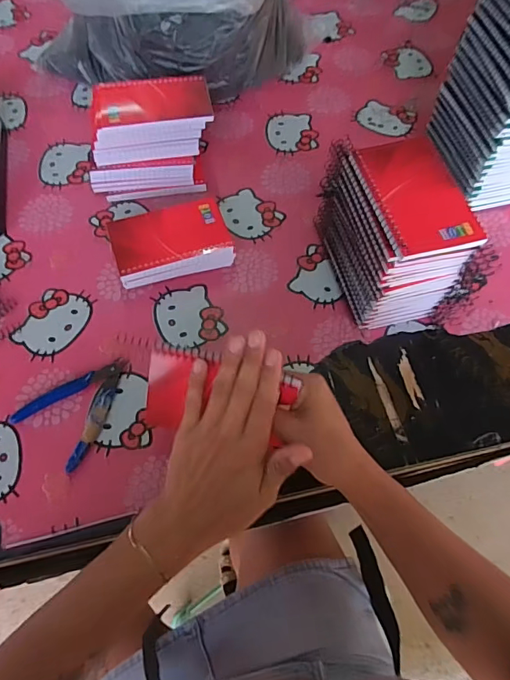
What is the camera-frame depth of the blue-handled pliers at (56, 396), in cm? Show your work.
Opposite edges: (9, 423), (124, 362)
Actual size across the view ≈ 13.3 cm
Apparent size = √((124 − 9)² + (423 − 362)²) = 130 px
Focal length ≈ 460 px
Depth = focal length × actual size ÷ apparent size = 460 × 13.3 ÷ 130 = 47.1 cm
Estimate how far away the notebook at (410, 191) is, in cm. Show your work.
Opposite edges: (388, 144), (445, 252)
Actual size across the view ≈ 11.2 cm
Apparent size = √((445 − 388)² + (252 − 144)²) = 122 px
Depth = focal length × actual size ÷ apparent size = 460 × 11.2 ÷ 122 = 42.2 cm
